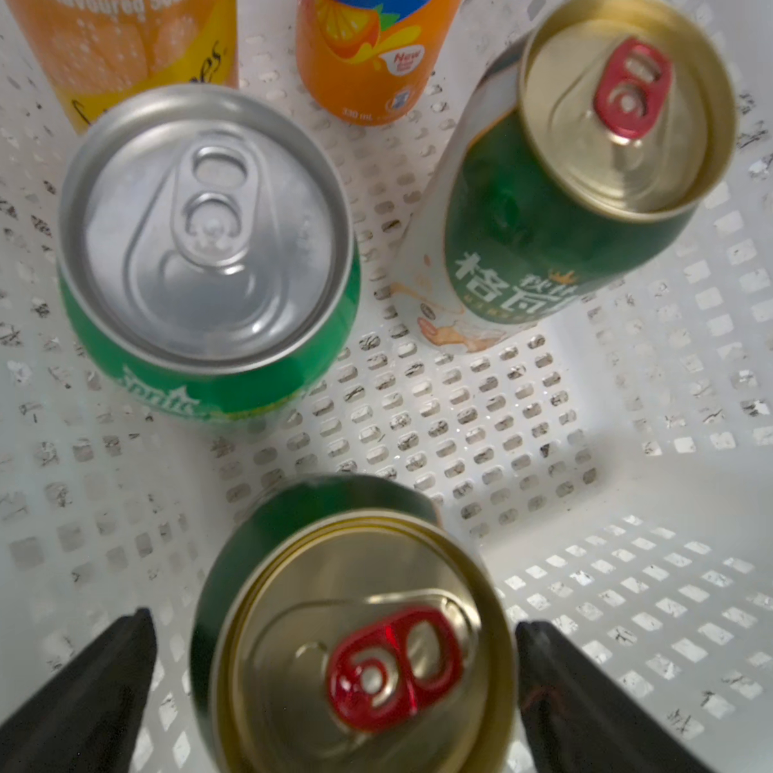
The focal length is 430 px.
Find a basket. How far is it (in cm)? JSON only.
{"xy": [678, 465], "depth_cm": 19.2}
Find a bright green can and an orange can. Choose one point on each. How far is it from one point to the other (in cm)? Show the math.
Bright green can: at (210, 267), depth ≈ 8.0 cm
Orange can: at (111, 49), depth ≈ 11.3 cm
Offset in the image plane ≈ 7.2 cm
Depth offset = 11.3 - 8.0 = 3.3 cm
Total distance = √(offset in the image plane² + depth offset²) = √(7.2² + 3.3²) = 7.9 cm
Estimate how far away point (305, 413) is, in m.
0.196
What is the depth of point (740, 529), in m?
0.168
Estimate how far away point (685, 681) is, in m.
0.129
